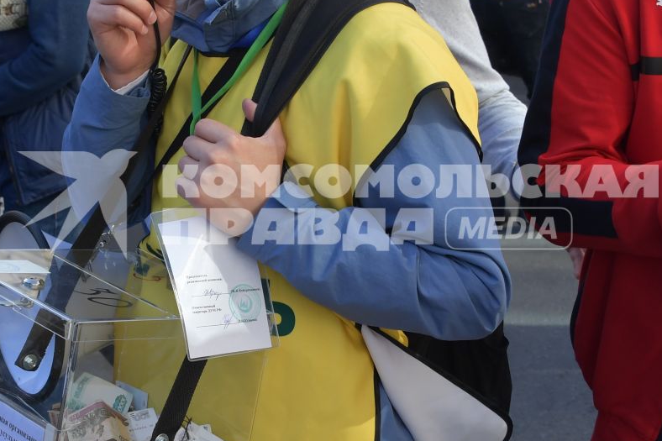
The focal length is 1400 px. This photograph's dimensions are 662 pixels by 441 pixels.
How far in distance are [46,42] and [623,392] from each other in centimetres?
225

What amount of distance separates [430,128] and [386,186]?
101 mm

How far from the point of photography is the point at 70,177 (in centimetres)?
231

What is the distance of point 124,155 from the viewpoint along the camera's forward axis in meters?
2.16

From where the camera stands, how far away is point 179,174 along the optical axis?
6.67ft

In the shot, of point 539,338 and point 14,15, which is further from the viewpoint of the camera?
point 539,338

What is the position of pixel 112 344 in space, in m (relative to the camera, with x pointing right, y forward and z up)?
(-0.32, 2.04, -0.18)

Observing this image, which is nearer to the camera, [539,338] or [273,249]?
[273,249]

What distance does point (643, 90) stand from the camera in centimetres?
214

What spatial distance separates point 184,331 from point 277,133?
12.2 inches

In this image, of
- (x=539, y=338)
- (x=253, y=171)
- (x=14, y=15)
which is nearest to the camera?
(x=253, y=171)

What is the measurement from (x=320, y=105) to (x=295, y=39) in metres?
0.11

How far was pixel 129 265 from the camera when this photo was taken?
6.79 ft

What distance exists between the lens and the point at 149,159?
7.04 feet

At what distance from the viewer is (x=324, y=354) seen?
6.46ft

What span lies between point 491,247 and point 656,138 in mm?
330

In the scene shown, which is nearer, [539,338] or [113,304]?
[113,304]

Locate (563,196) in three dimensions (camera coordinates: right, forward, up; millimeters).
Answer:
(353, 2122, 36)

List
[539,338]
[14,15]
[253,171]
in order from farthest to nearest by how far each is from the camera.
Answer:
[539,338]
[14,15]
[253,171]

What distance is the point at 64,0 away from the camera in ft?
12.9

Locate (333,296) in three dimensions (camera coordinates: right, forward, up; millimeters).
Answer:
(4, 1899, -103)

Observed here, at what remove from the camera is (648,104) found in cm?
214

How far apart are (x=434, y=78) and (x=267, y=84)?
9.3 inches
